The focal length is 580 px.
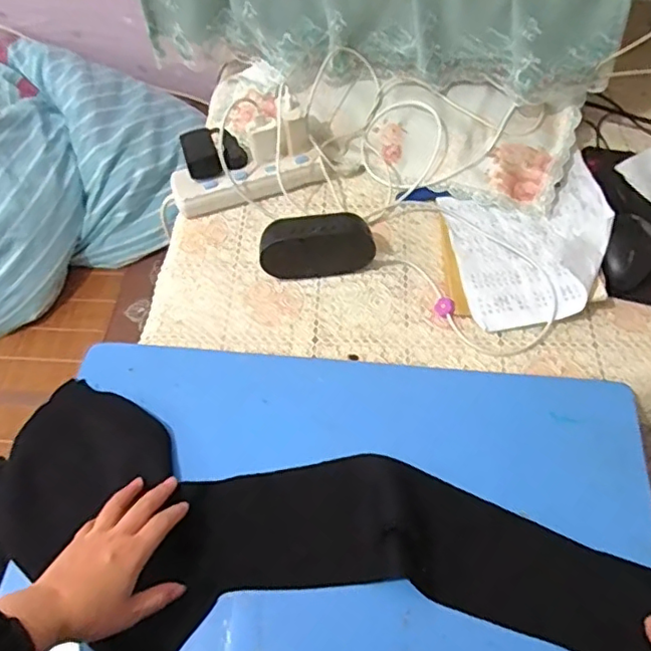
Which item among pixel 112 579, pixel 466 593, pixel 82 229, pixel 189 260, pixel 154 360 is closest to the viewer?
pixel 112 579

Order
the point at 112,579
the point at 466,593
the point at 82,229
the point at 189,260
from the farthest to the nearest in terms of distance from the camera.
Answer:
the point at 82,229 → the point at 189,260 → the point at 466,593 → the point at 112,579

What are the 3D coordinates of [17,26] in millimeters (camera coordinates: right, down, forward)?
(-654, -635, 1249)

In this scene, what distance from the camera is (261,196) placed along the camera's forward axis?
0.791m

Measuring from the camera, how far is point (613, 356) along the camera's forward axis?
65.7 cm

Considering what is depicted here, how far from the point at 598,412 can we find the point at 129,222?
3.019 ft

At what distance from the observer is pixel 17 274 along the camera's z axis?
1055 millimetres

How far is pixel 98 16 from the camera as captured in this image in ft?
4.325

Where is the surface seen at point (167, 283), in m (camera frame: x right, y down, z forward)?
(-0.203, -0.054, 0.751)

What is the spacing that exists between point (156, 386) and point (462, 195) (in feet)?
1.510

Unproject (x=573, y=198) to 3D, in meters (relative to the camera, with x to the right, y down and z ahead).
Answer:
(0.326, -0.167, 0.757)

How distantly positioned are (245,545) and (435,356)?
0.290 m

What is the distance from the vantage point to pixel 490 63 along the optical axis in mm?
797

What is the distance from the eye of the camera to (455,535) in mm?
523

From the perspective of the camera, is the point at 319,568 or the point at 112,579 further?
the point at 319,568

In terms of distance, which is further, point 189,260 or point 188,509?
point 189,260

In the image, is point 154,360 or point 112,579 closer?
point 112,579

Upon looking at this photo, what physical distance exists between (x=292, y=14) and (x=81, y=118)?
54.9cm

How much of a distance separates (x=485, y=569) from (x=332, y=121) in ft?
2.024

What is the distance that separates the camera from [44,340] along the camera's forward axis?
3.656 feet

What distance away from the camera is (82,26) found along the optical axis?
132.4 centimetres

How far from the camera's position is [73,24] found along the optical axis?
130.7 cm

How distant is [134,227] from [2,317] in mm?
291
